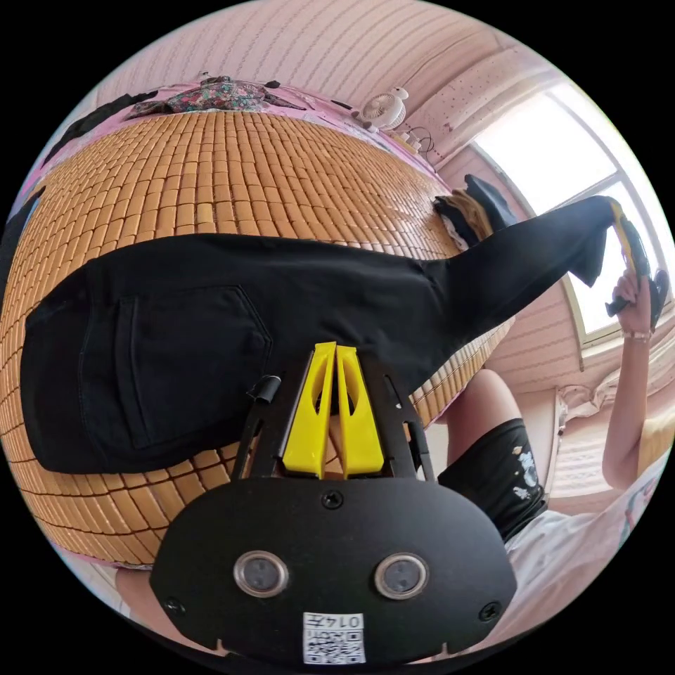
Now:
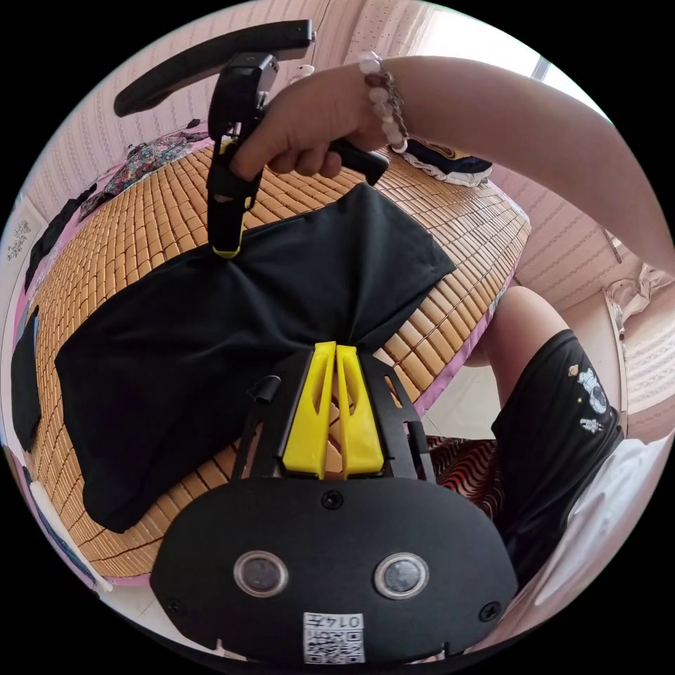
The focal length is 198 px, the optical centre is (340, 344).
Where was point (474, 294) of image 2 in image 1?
[460, 370]
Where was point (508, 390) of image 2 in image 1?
[459, 451]
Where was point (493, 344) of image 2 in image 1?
[456, 412]
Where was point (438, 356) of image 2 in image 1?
[428, 412]
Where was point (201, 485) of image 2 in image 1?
[199, 489]
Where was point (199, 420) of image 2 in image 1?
[221, 421]
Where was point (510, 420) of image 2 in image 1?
[456, 475]
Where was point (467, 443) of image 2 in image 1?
hidden
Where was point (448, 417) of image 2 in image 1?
hidden
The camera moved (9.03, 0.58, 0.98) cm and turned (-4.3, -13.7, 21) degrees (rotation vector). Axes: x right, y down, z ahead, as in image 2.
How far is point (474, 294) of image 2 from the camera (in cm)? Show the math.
Same point in image 1: (460, 370)
Lens distortion: too large to triangulate
Estimated depth ≈ 25.6 cm
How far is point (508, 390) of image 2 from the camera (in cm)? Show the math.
Same point in image 1: (459, 451)
Lens distortion: too large to triangulate
Estimated depth ≈ 25.2 cm
